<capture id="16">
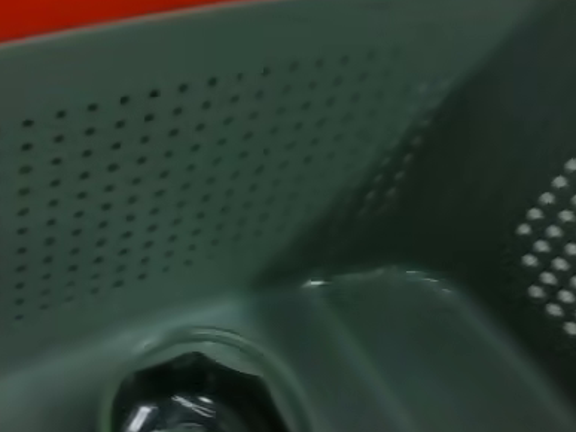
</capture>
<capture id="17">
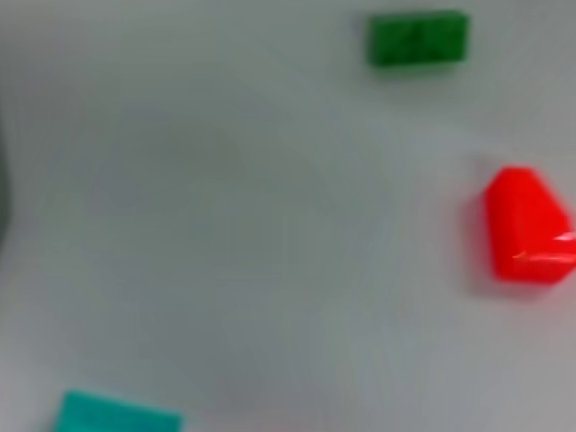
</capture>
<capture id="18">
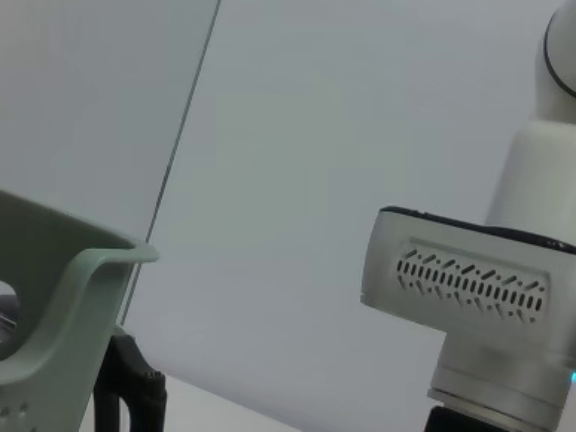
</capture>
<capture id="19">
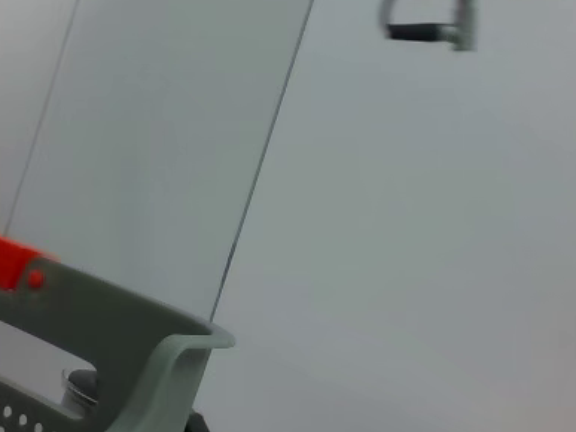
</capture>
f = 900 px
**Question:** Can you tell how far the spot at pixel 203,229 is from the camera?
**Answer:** Roughly 870 mm.

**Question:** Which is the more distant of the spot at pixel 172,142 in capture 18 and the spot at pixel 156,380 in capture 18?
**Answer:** It's the spot at pixel 172,142 in capture 18.

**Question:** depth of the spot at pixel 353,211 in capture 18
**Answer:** The camera is 891 mm from the spot at pixel 353,211 in capture 18.

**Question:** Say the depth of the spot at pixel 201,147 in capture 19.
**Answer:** Depth: 820 mm.

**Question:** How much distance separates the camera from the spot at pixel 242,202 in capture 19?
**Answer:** 928 mm, roughly.

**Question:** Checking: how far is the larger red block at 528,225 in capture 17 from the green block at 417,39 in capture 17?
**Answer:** They're about 75 mm apart.

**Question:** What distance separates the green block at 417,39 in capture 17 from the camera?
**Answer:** It's roughly 306 mm from the lens.

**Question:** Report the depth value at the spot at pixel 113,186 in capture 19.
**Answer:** That's 711 mm.

